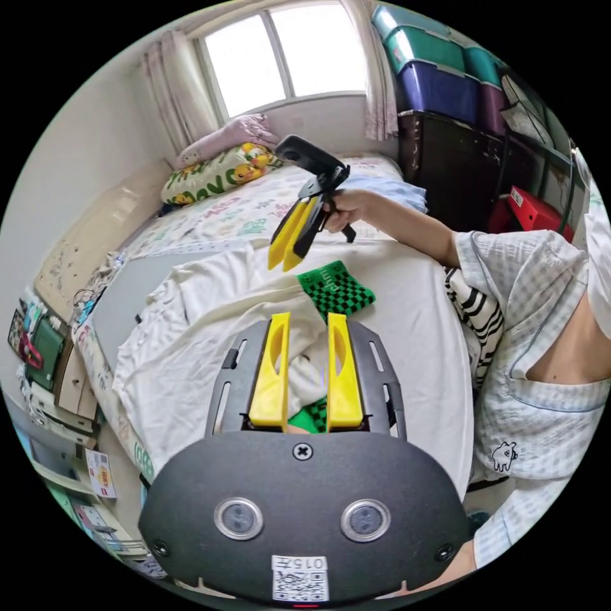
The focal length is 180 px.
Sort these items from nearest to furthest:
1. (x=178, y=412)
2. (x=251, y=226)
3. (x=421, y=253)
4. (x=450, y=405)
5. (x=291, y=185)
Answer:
(x=450, y=405) → (x=178, y=412) → (x=421, y=253) → (x=251, y=226) → (x=291, y=185)

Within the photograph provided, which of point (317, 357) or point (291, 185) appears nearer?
point (317, 357)

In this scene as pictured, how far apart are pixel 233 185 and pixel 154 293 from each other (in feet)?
5.157

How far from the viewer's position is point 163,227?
152.8cm

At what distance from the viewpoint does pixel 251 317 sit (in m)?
0.451

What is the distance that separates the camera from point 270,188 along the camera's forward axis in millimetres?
1253

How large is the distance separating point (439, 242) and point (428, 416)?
48.7cm

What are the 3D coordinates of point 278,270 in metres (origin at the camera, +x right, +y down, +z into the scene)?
(-0.086, -0.120, 0.523)

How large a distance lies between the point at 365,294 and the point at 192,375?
474 millimetres

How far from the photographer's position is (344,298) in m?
0.406

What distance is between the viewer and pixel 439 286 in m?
0.405

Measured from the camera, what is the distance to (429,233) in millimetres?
438

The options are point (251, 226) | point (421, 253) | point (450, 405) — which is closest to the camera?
point (450, 405)

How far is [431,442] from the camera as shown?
21.8 centimetres

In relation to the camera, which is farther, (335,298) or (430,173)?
(430,173)

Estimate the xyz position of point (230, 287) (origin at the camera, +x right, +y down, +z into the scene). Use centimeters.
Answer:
(-26.3, -7.8, 57.4)

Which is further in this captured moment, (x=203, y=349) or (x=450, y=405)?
(x=203, y=349)

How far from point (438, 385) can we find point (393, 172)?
1.637 meters

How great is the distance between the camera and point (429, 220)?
42.3 cm

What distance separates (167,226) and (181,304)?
1.635m

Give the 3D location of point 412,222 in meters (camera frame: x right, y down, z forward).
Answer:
(0.308, -0.258, 0.431)

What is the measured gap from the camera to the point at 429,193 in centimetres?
107.1

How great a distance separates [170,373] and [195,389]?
165 millimetres
